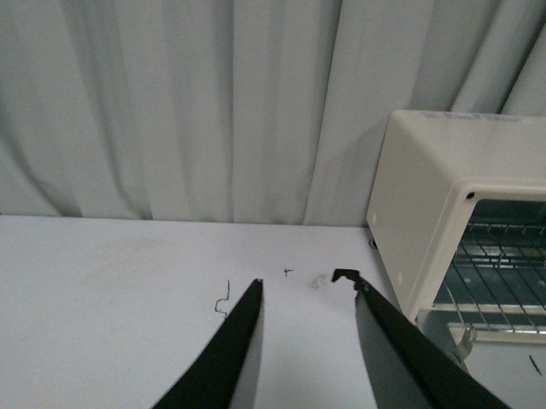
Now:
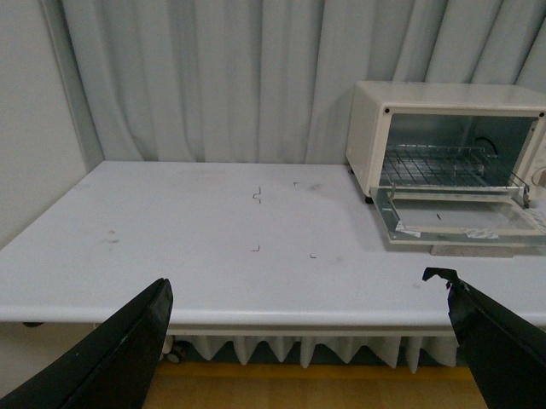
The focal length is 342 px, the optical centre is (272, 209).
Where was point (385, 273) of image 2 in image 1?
hidden
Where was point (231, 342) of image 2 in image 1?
hidden
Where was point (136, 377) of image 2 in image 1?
on the gripper
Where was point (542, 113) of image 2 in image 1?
out of view
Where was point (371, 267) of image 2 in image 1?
hidden
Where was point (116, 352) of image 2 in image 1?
on the gripper
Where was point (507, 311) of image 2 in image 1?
on the gripper
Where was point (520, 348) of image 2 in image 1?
on the gripper
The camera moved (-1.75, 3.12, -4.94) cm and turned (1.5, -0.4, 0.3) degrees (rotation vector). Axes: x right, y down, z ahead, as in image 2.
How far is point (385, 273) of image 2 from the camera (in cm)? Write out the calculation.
Same point in image 1: hidden, so can't triangulate
Depth by eye ~ 48.0 cm
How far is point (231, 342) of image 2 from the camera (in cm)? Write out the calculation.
Same point in image 1: hidden, so can't triangulate
Depth by eye ~ 95.6 cm
